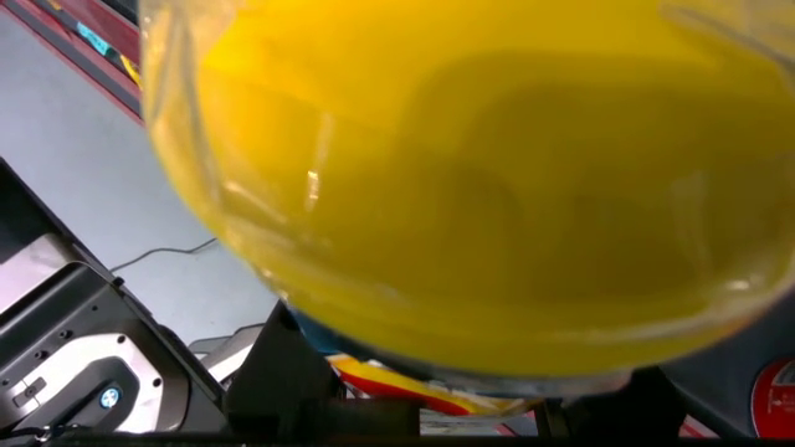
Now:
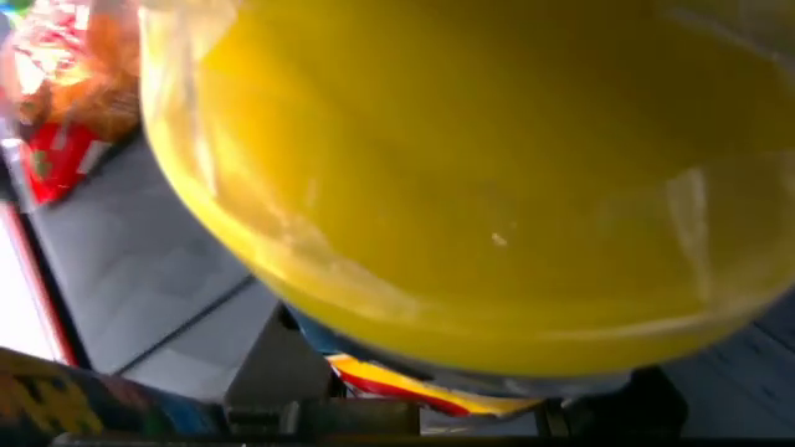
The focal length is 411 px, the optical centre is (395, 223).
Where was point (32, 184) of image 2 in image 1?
out of view
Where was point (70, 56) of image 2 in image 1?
out of view
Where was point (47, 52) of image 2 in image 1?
out of view
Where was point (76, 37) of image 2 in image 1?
out of view
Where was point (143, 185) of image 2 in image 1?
out of view
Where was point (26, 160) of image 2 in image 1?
out of view
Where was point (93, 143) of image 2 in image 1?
out of view
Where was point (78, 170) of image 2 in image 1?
out of view
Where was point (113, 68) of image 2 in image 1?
out of view
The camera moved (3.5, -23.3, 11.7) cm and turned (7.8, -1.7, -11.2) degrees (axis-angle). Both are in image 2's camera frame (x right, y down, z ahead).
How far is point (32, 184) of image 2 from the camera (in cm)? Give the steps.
Match in image 1: out of view, so can't triangulate
Estimated depth: about 31.6 cm
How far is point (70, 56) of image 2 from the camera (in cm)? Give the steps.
Match in image 1: out of view, so can't triangulate
Estimated depth: about 29.1 cm
